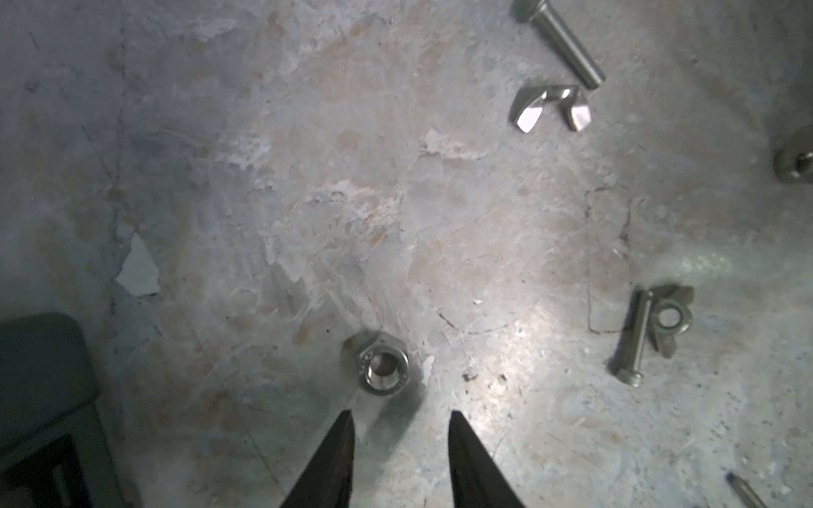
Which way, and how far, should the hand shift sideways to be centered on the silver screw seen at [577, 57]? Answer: 65 millimetres right
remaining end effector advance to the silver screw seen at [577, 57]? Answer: 63 millimetres
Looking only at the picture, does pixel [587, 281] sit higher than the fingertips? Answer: Yes
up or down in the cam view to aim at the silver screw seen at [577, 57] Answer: Up
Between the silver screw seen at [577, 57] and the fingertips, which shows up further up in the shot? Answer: The silver screw seen at [577, 57]
